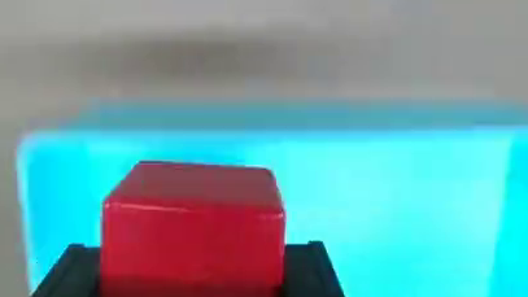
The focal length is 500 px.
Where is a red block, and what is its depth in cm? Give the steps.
Pixel: (190, 266)
Edges: (100, 264), (283, 274)
Size in the image = √((283 - 100)² + (274 - 264)²) = 183 px
Actual size ≈ 4.3 cm
Distance = focal length · actual size / size in the image = 500 · 4.3 / 183 = 11.7 cm
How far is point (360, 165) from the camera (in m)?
0.352
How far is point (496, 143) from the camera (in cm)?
35.5
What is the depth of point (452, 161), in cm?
35.6
